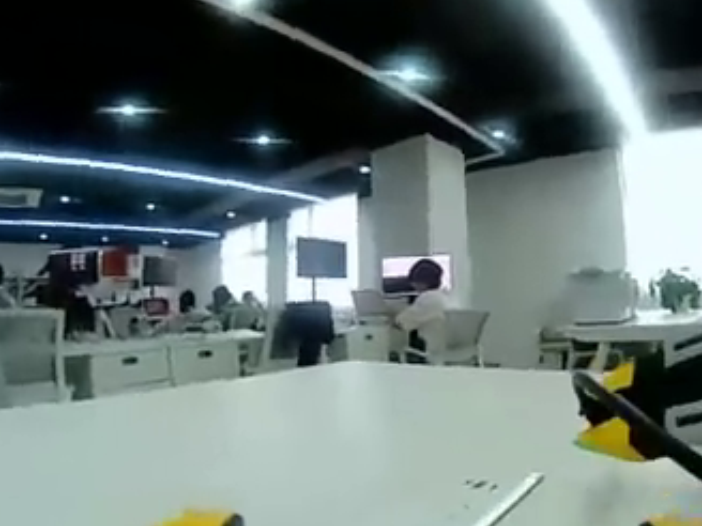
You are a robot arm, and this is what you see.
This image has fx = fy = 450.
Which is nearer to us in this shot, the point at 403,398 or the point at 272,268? The point at 403,398.
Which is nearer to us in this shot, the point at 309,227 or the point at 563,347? The point at 563,347.
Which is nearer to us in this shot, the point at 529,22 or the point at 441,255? The point at 529,22.
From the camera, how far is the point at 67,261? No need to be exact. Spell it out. Four hundred seven centimetres.
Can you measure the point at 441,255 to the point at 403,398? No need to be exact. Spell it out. Three hundred seventy-nine centimetres.
